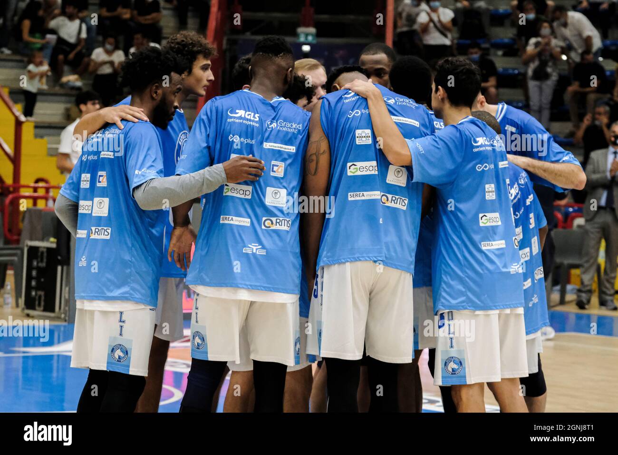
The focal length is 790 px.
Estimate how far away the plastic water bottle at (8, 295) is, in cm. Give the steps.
Opposite edges: (7, 281), (7, 308)
Actual size ≈ 33.5 cm
Size in pixels = 308 - 281 = 27 px
Distance = focal length * actual size / size in pixels = 790 * 33.5 / 27 = 980.2 cm
